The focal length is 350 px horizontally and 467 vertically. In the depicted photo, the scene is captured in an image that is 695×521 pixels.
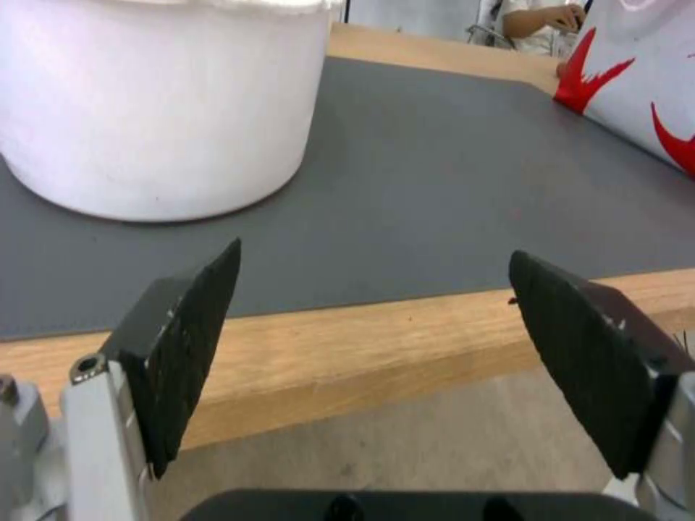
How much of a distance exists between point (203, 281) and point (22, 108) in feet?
0.438

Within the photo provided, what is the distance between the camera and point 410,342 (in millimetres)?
171

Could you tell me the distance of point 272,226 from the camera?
211 millimetres

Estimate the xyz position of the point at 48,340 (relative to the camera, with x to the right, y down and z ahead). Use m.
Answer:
(-0.119, 0.024, 0.139)

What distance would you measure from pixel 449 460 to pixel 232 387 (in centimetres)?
95.9

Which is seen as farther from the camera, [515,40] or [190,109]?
[515,40]

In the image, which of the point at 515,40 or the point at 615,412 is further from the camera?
the point at 515,40

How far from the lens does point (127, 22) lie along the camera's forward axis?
13.9 centimetres

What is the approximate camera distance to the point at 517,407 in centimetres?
110.4

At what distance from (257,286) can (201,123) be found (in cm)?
6.6

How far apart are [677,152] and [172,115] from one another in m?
0.537

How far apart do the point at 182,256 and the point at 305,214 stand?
0.076 meters

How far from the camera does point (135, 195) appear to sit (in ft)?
0.597

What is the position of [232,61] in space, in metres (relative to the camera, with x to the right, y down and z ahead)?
(-0.053, -0.070, 0.164)

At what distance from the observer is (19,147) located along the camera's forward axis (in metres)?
0.174

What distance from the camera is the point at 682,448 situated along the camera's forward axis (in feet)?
0.228

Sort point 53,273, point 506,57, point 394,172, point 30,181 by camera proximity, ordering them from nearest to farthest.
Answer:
point 53,273 → point 30,181 → point 394,172 → point 506,57

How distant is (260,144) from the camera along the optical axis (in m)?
0.201

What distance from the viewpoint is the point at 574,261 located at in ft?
0.808

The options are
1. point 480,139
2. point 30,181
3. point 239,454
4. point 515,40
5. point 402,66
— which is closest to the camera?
point 30,181

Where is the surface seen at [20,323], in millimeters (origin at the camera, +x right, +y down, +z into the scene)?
(-132, 19, 141)

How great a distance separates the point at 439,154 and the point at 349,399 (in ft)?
0.750
